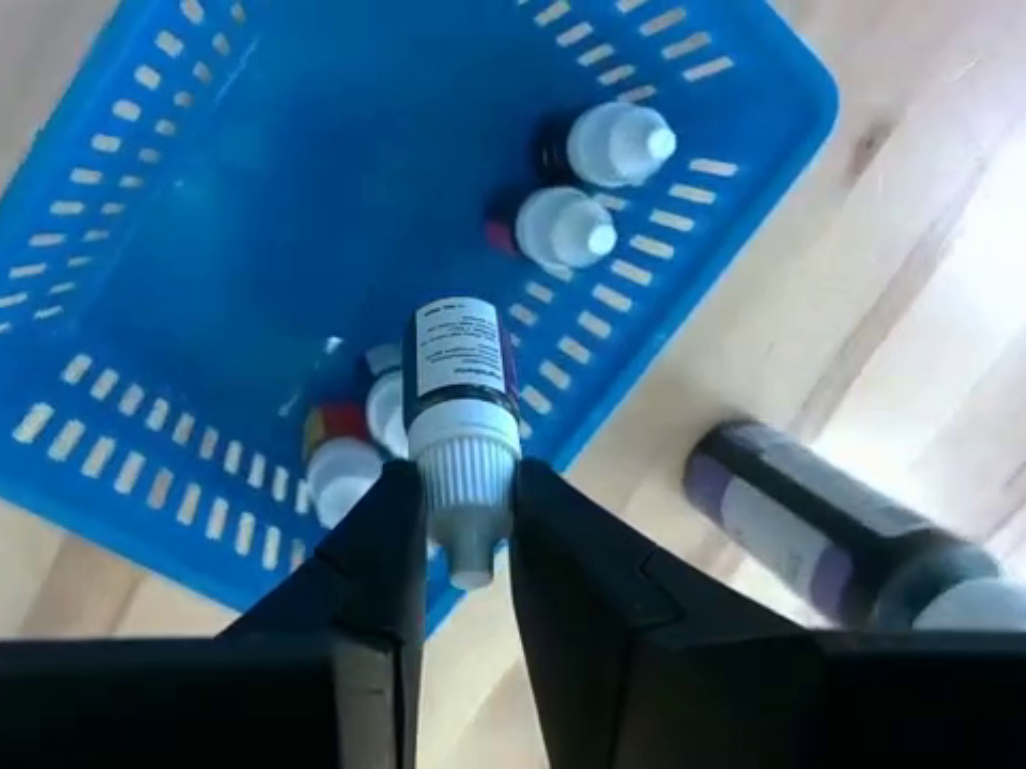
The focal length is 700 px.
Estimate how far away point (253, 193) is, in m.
0.17
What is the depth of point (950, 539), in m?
0.15
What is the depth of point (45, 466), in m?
0.13
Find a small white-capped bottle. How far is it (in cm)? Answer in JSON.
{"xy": [460, 406], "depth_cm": 10.4}
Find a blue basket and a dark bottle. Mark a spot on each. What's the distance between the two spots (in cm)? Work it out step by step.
Blue basket: pixel (120, 280), depth ≈ 16.8 cm
Dark bottle: pixel (824, 537), depth ≈ 16.8 cm
Difference in the image plane ≈ 18.1 cm
Depth difference = 16.8 - 16.8 = 0.0 cm
Total distance = √(difference in the image plane² + depth difference²) = √(18.1² + 0.0²) = 18.1 cm
